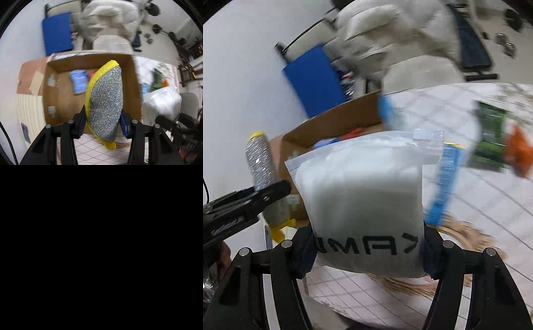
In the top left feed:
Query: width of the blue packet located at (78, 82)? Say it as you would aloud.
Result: six centimetres
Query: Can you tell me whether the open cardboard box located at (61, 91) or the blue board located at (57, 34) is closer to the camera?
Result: the open cardboard box
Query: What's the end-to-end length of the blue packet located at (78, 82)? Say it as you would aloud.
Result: ten centimetres
